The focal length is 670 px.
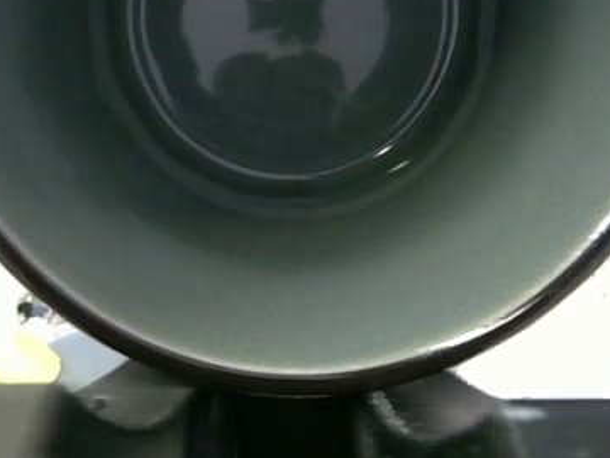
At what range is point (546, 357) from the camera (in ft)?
1.75

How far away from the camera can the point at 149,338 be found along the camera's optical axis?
0.293 ft

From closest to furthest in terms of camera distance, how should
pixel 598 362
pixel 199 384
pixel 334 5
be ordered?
pixel 199 384
pixel 334 5
pixel 598 362

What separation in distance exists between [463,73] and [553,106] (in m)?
0.03

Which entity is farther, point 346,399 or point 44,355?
point 44,355

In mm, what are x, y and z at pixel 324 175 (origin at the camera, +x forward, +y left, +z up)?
(145, -4, 12)

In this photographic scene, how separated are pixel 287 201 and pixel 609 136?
0.07 metres

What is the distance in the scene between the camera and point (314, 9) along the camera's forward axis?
5.47 inches

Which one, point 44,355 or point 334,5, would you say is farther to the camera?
point 44,355

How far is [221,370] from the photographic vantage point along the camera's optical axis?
85mm

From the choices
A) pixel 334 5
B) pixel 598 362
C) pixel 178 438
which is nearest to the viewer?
pixel 178 438

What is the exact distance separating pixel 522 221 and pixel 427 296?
0.058ft

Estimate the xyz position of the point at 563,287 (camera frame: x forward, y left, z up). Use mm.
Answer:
(85, -33, -7)

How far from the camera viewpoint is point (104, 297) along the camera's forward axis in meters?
0.09

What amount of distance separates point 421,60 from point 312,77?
0.02m

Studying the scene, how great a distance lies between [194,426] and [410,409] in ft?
0.08

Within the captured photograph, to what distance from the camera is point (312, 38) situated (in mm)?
141

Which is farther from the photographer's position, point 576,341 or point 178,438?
point 576,341

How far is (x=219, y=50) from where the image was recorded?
142 mm

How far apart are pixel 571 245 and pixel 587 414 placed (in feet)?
0.19

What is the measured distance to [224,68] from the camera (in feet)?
0.47

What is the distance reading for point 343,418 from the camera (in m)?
0.10

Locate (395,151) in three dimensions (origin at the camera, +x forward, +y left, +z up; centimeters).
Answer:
(14.2, -1.9, 1.7)
